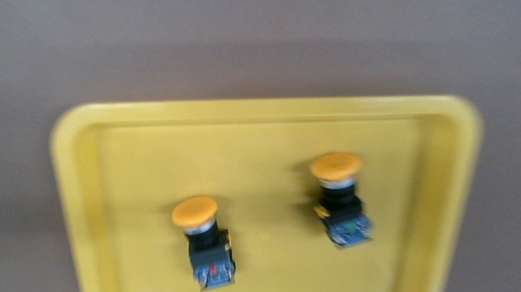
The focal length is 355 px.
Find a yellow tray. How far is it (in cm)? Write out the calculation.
Location: (76, 187)
Edge pixels: (70, 239), (459, 228)
Apparent size = sqrt((459 - 70)**2 + (239 - 228)**2) = 389 px
Actual size ~ 34.2 cm
Depth = focal length * actual size / apparent size = 355 * 34.2 / 389 = 31.2 cm
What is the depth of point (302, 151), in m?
0.315
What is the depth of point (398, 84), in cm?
29.7
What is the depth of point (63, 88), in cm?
28.6
